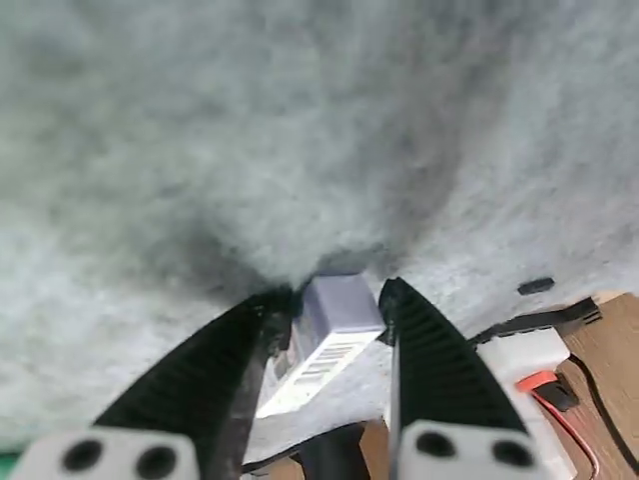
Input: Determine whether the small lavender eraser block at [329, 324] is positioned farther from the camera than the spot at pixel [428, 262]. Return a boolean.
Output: False
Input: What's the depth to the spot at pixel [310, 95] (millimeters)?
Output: 75
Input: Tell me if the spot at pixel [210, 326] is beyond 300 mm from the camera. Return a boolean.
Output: False
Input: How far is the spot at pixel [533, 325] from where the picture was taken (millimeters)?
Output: 256
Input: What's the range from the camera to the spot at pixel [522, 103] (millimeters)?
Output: 97
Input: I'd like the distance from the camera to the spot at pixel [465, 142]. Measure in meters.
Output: 0.101
